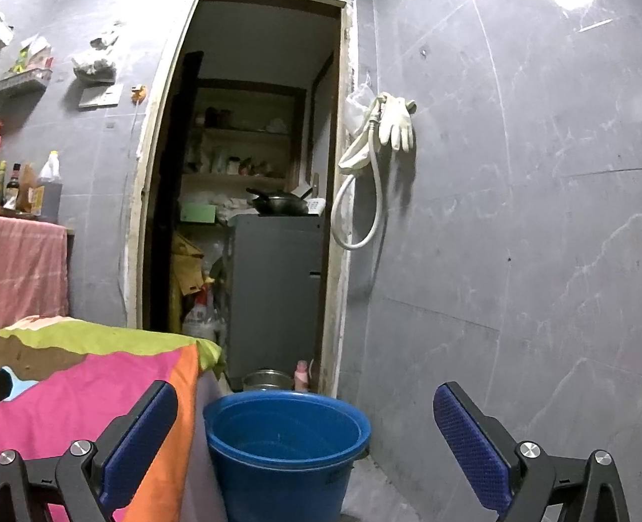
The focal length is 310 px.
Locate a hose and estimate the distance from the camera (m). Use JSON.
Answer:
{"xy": [372, 155], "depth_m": 0.944}

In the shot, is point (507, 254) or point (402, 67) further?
point (402, 67)

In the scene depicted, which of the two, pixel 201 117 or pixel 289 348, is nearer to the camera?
pixel 289 348

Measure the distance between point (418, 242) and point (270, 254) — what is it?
73.7cm

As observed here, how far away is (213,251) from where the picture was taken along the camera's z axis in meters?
2.042

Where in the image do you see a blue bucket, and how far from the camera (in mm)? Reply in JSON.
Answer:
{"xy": [287, 465], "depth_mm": 306}

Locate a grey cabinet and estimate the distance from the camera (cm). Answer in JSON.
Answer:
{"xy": [275, 291], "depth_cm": 139.2}

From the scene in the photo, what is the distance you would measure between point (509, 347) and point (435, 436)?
0.328 meters

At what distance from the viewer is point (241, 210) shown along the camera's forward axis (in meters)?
2.192

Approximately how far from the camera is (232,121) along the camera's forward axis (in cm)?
219.9

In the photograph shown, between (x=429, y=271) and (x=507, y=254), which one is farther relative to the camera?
(x=429, y=271)

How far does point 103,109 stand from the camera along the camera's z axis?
2.617 ft

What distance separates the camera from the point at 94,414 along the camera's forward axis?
8.77 inches

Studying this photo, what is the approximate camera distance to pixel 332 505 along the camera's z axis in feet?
1.159

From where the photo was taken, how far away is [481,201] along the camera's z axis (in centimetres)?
61.6

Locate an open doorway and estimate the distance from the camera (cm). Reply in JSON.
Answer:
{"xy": [255, 221], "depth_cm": 135.2}

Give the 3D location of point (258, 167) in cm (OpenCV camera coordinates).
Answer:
(-46.9, -72.4, 226.2)

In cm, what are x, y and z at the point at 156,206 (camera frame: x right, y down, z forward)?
(-94.3, -33.5, 158.1)

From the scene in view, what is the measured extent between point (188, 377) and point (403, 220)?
77.4 cm

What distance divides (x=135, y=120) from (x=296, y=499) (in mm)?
1154

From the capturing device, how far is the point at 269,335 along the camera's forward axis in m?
1.379
